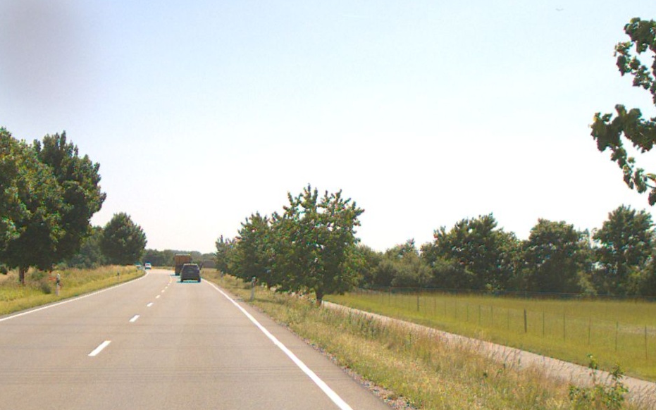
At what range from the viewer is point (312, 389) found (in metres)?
14.5

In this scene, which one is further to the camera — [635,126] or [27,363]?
[27,363]

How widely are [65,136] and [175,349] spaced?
56501 millimetres

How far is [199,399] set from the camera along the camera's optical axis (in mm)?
13028

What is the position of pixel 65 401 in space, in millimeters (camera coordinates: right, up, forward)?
(-2953, -2111, 12570)

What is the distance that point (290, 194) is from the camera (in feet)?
171

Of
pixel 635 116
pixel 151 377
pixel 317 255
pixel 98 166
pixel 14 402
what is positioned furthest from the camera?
pixel 98 166

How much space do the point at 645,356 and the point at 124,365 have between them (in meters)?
23.2

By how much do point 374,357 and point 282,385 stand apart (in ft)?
18.3

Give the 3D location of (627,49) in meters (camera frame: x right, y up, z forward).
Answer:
(2.35, 1.16, 9.26)

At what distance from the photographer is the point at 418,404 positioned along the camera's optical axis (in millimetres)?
13179

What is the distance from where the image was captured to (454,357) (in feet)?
61.8

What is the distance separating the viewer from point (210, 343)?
22.5m

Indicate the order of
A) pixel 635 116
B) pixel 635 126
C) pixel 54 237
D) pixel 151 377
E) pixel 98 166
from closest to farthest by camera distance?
pixel 635 126, pixel 635 116, pixel 151 377, pixel 54 237, pixel 98 166

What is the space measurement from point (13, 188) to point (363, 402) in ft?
106

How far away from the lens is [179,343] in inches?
886

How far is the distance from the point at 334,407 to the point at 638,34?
560 cm

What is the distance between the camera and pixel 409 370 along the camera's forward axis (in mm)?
17567

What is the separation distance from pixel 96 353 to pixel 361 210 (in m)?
33.8

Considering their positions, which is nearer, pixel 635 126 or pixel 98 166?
pixel 635 126

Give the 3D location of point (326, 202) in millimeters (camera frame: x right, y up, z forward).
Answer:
(-75, 89, 52701)

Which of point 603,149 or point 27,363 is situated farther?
point 27,363

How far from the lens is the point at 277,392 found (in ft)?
45.8
